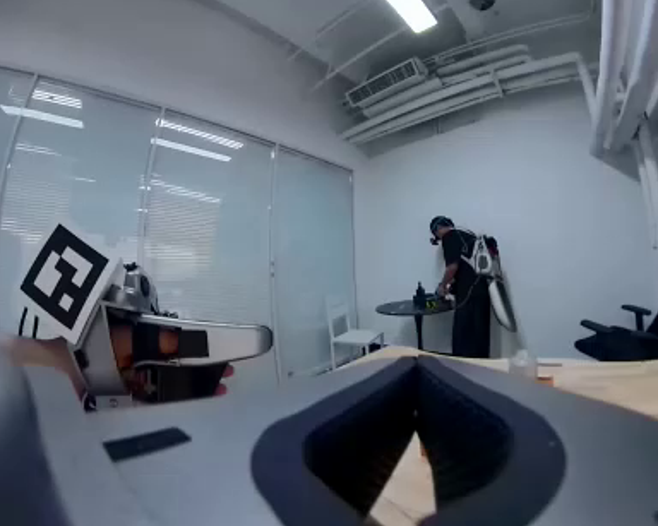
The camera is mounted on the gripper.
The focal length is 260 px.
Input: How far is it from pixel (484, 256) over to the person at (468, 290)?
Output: Around 30.8 cm.
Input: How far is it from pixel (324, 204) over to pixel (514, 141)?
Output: Around 212.5 cm.
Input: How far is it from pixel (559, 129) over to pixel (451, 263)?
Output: Around 164.3 cm.
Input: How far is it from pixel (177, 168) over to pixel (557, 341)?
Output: Around 347.1 cm.
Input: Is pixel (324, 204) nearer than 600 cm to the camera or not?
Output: Yes.
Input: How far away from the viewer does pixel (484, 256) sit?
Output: Around 179.5 cm.
